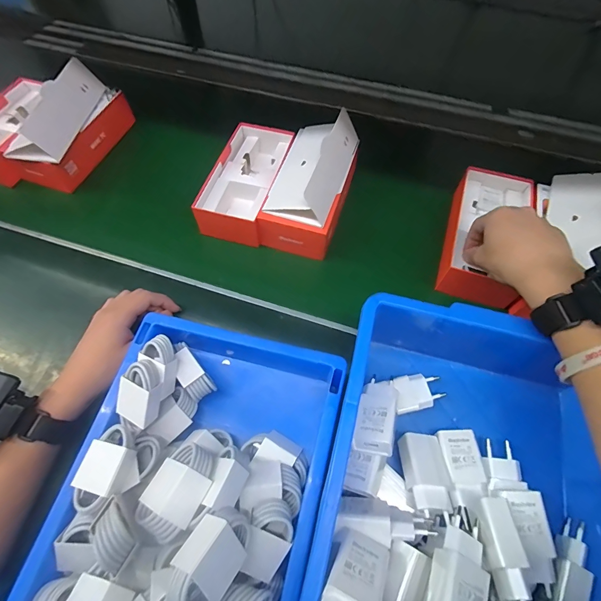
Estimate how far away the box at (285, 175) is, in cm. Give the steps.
Edge pixels: (199, 190), (349, 190)
Actual size ≈ 20.6 cm
Apparent size = 349 − 199 = 150 px
Focal length ≈ 350 px
Distance from the camera = focal length × actual size ÷ apparent size = 350 × 20.6 ÷ 150 = 48.1 cm
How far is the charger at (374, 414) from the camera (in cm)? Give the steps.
Edge pixels: (380, 381), (371, 454)
Actual size ≈ 6.9 cm
Apparent size = √((380 − 371)² + (454 − 381)²) = 74 px
Distance from the camera = focal length × actual size ÷ apparent size = 350 × 6.9 ÷ 74 = 32.6 cm
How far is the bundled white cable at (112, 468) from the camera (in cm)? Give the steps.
Edge pixels: (128, 425), (81, 512)
Actual size ≈ 8.3 cm
Apparent size = √((128 − 81)² + (512 − 425)²) = 99 px
Distance from the camera = focal length × actual size ÷ apparent size = 350 × 8.3 ÷ 99 = 29.3 cm
